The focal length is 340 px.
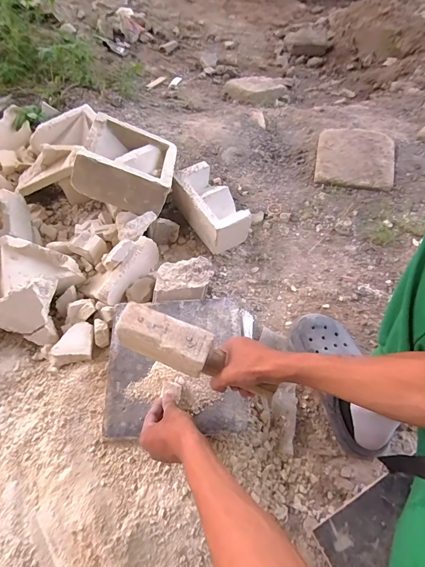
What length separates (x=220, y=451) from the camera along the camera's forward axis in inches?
22.41

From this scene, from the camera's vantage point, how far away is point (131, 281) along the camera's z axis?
72.8 cm

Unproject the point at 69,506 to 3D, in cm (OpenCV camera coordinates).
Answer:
(-20.8, 32.5, 49.7)

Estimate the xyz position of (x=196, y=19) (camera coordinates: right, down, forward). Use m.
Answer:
(-0.083, -1.366, 1.753)

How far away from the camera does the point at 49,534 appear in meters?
0.486

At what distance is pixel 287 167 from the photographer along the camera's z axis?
956 mm

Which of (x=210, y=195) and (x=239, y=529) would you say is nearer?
(x=239, y=529)

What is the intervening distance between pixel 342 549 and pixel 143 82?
64.26 inches

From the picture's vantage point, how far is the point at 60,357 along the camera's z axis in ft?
2.094

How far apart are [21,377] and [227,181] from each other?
664 millimetres

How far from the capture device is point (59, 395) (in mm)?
601

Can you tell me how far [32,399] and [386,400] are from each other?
573 millimetres

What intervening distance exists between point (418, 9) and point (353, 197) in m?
1.094

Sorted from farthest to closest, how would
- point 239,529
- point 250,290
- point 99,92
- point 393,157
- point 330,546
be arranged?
point 99,92
point 393,157
point 250,290
point 330,546
point 239,529

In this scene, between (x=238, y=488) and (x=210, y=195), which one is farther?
(x=210, y=195)

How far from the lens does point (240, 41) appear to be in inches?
65.94

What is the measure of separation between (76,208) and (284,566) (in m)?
0.850

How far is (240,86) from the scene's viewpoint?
1326 mm

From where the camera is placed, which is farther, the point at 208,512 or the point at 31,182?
the point at 31,182

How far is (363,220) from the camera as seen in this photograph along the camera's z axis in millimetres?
853

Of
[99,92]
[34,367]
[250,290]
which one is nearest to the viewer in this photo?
[34,367]

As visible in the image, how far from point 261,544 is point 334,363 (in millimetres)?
207

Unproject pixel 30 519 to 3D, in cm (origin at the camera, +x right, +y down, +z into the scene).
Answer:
(-26.5, 34.3, 49.6)
